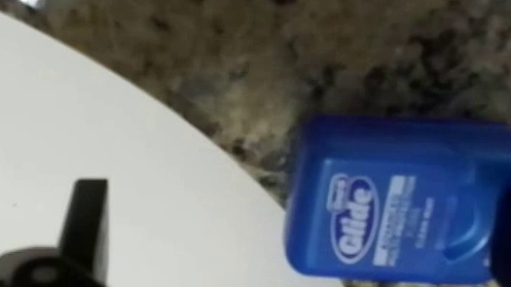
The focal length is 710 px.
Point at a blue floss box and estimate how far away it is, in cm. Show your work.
Position in the image: (399, 185)
Edges: (290, 195), (497, 204)
Span in pixels = √((497 - 290)² + (204 - 195)²) = 207 px
Actual span ≈ 4.6 cm
Distance from the camera = focal length × actual span / span in pixels = 710 × 4.6 / 207 = 15.8 cm
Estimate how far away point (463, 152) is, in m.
0.156
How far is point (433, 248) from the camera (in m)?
0.165
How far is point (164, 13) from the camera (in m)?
0.158
